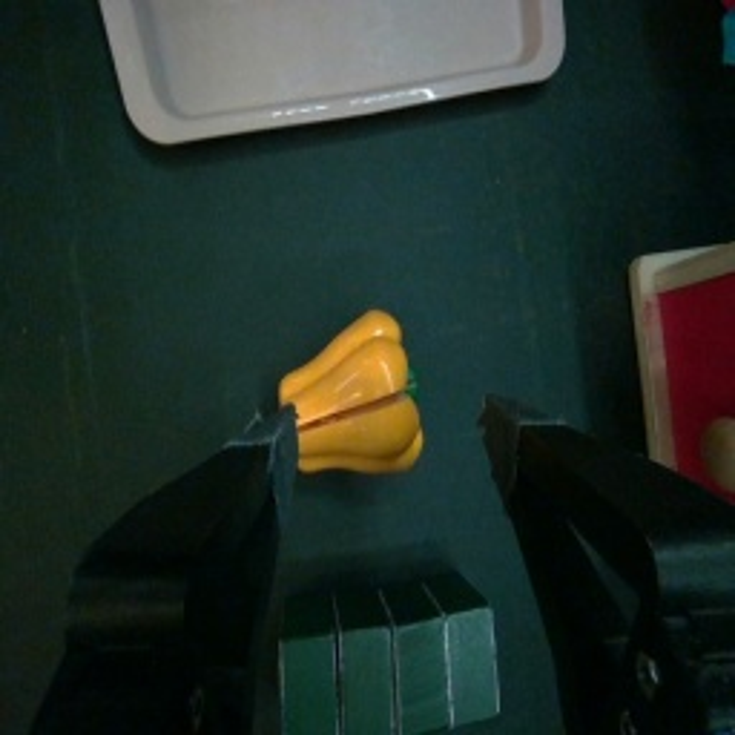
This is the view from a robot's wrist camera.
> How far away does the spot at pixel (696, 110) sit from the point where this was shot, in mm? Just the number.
279
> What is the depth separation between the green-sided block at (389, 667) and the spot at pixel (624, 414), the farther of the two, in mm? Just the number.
64
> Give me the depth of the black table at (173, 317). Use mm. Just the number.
213
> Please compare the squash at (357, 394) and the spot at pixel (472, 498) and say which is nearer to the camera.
squash at (357, 394)
